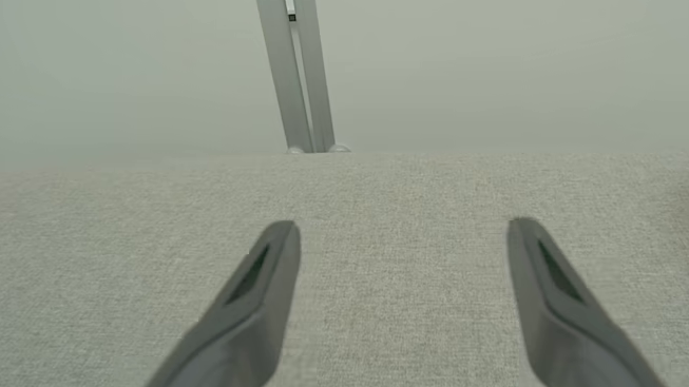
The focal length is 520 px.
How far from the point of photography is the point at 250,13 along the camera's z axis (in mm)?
729

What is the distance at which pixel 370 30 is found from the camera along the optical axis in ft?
2.34

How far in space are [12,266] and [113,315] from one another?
11.4 centimetres

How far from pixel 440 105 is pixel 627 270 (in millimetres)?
498

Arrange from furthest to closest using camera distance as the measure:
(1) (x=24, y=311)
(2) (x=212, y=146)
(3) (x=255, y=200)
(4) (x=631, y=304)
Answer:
(2) (x=212, y=146)
(3) (x=255, y=200)
(1) (x=24, y=311)
(4) (x=631, y=304)

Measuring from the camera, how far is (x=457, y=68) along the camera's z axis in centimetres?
72.0

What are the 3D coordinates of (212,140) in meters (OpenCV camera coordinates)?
(-0.207, -0.083, 0.837)

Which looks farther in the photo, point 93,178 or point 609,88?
point 609,88

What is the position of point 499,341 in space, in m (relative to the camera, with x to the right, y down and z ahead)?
(0.076, 0.073, 0.251)

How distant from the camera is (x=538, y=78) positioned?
709mm

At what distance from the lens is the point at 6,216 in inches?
17.00

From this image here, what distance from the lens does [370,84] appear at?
2.473ft

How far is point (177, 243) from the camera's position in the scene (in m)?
0.36

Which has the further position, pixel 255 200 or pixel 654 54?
pixel 654 54

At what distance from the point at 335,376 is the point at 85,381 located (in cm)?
12.5

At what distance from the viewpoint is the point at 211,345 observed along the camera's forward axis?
0.08 metres

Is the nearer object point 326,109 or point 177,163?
point 177,163

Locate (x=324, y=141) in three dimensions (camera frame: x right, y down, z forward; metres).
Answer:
(-0.031, -0.080, 0.812)

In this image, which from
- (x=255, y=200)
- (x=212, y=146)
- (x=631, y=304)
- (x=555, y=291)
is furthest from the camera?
(x=212, y=146)

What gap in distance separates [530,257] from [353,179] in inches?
12.98

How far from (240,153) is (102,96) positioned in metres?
0.23

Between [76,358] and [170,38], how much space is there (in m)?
0.59

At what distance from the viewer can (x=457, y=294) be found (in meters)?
0.28
